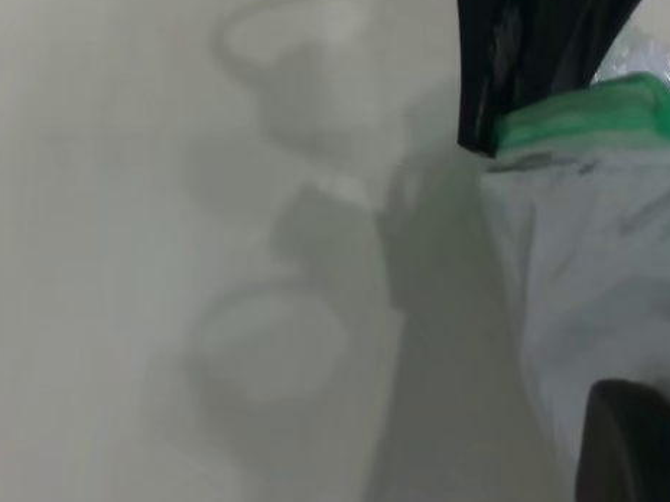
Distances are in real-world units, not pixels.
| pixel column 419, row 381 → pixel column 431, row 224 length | 6.1 cm |
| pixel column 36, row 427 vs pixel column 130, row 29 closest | pixel column 36, row 427 |
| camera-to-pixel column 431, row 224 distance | 32.1 cm |
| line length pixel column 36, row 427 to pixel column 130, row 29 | 16.5 cm |
